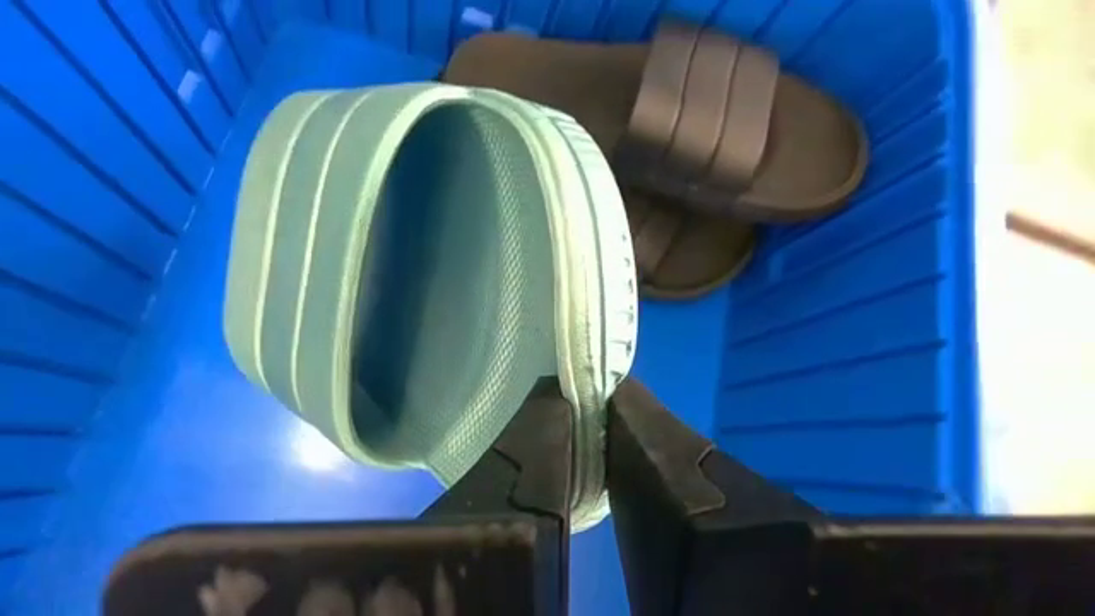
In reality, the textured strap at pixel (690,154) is 74 millimeters wide.
